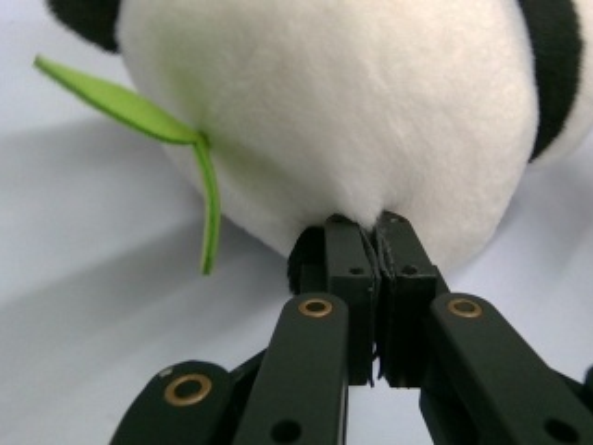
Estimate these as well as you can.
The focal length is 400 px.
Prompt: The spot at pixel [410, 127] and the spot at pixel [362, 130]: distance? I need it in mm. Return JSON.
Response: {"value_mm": 14}

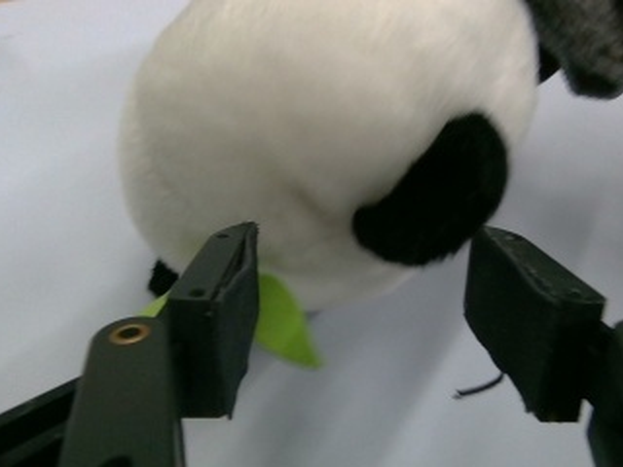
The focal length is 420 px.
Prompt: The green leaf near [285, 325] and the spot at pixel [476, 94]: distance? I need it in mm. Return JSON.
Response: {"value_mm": 88}

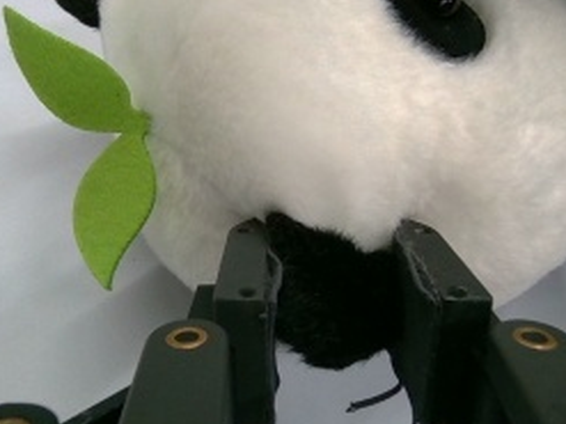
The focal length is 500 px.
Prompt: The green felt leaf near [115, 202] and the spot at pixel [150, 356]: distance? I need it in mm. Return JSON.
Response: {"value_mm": 44}

